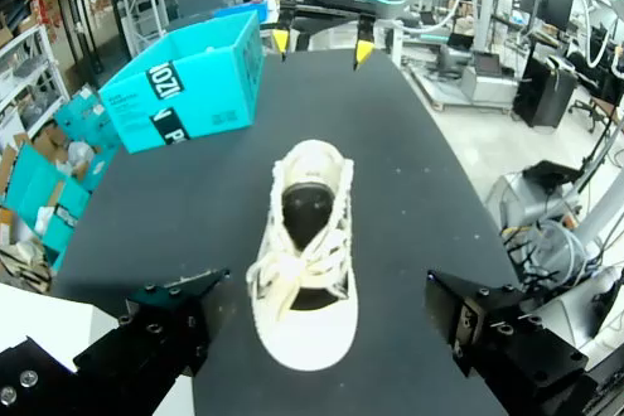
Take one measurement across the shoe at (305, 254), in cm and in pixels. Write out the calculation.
Actual size ≈ 7.3 cm
Endpoints: (259, 257), (350, 253)
Size in the image = √((350 - 259)² + (257 - 253)²) = 91 px
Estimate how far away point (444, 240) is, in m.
0.293
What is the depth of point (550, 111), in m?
1.552
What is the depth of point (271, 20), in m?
1.279
